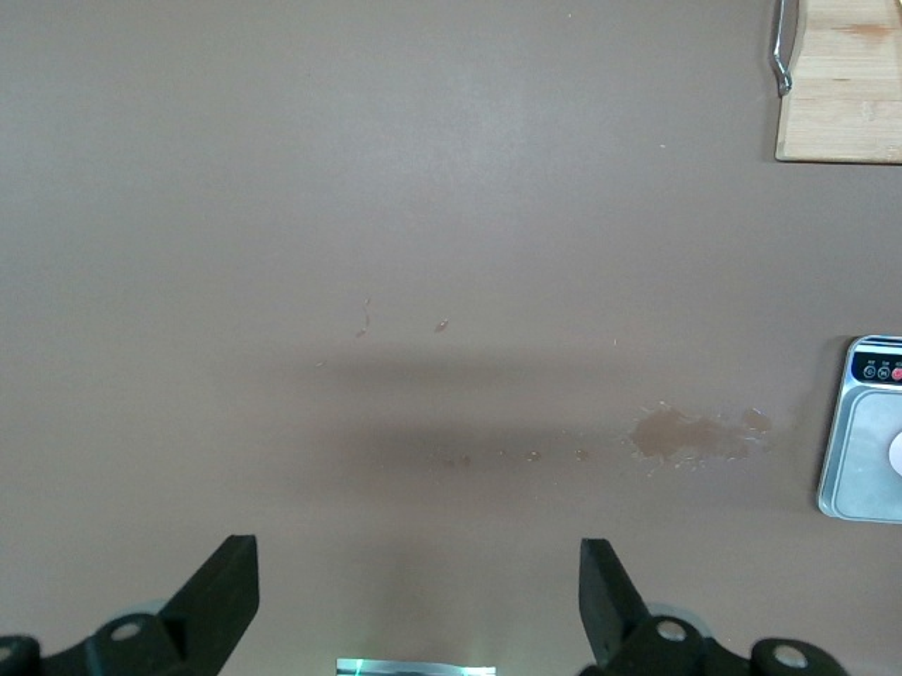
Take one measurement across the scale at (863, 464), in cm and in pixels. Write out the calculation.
Actual size: about 19.7 cm
Edge pixels: (860, 338), (860, 520)
Apparent size = 520 - 338 = 182 px
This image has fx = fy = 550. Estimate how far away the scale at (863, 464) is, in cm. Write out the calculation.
Distance from the camera = focal length * actual size / apparent size = 550 * 19.7 / 182 = 59.5 cm
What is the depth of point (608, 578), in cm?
12.7
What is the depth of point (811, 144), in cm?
52.9
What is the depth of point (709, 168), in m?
0.543
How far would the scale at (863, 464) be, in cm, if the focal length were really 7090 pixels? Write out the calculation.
Distance from the camera = focal length * actual size / apparent size = 7090 * 19.7 / 182 = 767.4 cm
